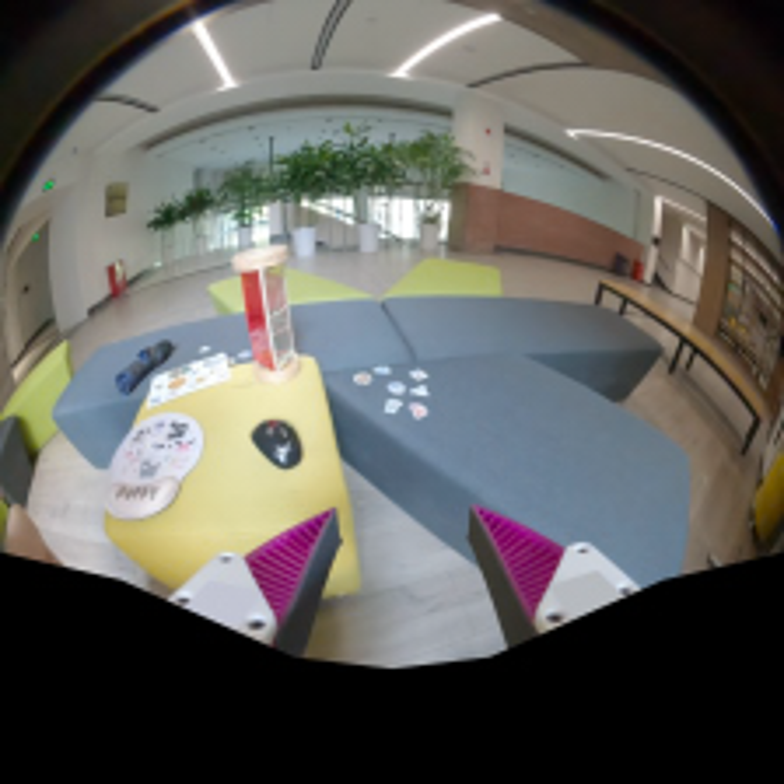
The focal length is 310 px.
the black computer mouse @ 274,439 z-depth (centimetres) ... 40.1
